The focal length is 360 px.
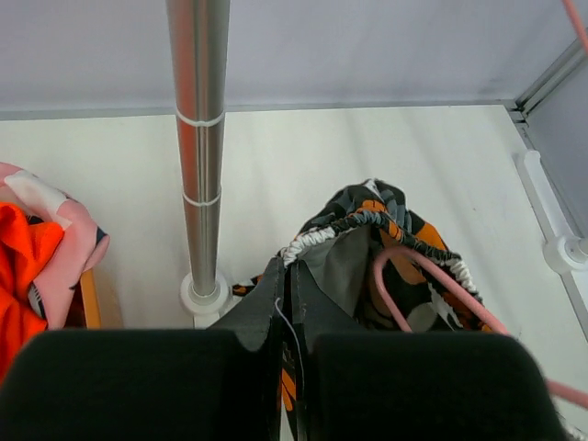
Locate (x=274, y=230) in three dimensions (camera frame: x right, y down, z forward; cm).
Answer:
(-2.9, 0.9, 49.5)

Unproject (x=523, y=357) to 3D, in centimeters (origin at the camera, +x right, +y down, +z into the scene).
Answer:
(2.1, 1.3, 3.3)

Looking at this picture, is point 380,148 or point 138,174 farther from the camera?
point 380,148

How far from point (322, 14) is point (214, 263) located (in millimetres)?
366

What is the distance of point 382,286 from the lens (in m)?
0.164

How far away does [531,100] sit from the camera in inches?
27.40

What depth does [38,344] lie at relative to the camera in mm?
34

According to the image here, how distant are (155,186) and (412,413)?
0.512 meters

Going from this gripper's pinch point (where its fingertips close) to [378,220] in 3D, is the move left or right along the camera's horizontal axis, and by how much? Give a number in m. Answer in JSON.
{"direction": "right", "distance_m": 0.034}

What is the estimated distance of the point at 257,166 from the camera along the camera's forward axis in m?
0.537

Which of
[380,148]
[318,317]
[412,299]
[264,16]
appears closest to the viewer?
[318,317]

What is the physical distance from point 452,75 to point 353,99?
7.03 inches

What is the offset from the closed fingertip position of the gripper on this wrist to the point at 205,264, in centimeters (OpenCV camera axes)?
(-7.6, 1.5, 15.9)

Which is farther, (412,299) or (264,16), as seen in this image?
(264,16)

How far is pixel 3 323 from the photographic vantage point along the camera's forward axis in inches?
9.43

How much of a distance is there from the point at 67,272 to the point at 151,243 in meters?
0.198

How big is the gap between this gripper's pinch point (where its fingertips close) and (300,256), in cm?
1.1

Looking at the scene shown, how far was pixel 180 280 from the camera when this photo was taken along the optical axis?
443 mm

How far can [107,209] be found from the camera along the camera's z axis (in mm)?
470

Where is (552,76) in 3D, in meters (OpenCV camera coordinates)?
(0.473, -0.271, 0.652)

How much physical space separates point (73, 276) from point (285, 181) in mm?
325

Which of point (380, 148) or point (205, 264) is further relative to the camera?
point (380, 148)

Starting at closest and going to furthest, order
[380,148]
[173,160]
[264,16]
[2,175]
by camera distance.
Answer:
[2,175] → [264,16] → [173,160] → [380,148]

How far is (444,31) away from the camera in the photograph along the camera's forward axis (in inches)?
21.03

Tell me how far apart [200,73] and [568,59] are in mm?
747

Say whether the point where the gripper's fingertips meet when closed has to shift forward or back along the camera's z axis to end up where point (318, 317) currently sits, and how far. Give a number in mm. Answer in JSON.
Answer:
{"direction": "back", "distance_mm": 61}

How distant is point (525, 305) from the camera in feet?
1.646
